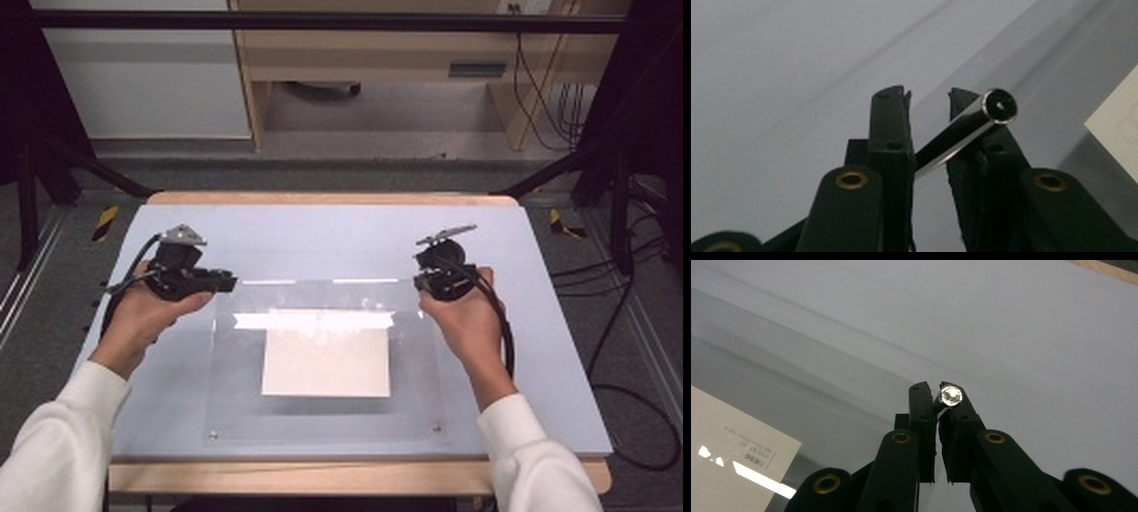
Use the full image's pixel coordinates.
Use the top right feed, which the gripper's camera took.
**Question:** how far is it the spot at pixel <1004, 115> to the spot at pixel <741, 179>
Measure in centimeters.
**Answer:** approximately 15.8 centimeters

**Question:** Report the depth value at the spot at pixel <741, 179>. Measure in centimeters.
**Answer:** approximately 19.5 centimeters

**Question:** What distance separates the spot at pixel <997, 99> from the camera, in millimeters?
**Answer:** approximately 84 millimeters

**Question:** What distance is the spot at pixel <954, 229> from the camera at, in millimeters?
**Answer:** approximately 202 millimeters

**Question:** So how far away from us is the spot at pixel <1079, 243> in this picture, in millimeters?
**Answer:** approximately 61 millimeters

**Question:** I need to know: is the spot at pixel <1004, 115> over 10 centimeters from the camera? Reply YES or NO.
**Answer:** NO

